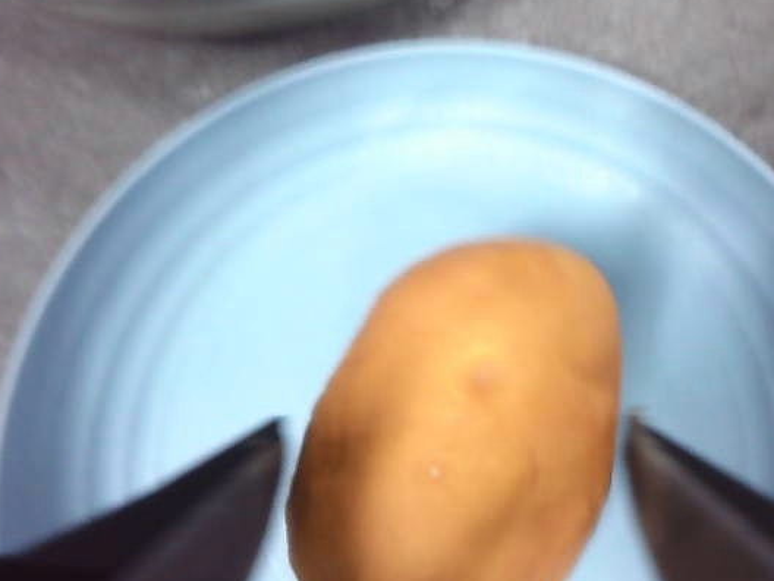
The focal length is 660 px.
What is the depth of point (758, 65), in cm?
18.5
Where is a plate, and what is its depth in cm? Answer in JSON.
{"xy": [195, 250], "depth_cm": 17.0}
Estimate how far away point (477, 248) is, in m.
0.128
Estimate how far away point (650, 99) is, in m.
0.158
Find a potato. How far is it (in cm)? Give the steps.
Location: (466, 424)
Edge pixels: (302, 449), (614, 449)
Apparent size = 614 - 302 = 312 px
Real size ≈ 5.5 cm
Distance = focal length * real size / apparent size = 660 * 5.5 / 312 = 11.6 cm
